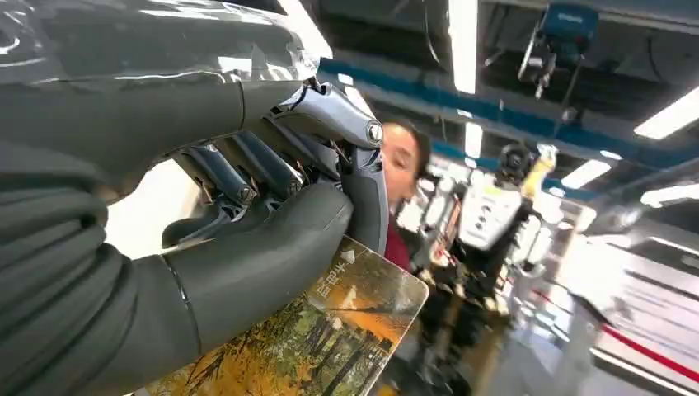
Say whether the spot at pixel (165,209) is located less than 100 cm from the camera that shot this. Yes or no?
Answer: yes
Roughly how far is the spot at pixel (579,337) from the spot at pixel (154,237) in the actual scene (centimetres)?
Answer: 292.2 cm
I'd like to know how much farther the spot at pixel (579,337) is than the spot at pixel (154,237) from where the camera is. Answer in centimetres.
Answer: 199.8 cm
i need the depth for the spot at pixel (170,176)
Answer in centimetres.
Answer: 49.9 cm
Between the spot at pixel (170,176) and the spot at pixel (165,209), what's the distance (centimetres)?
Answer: 5.0 cm
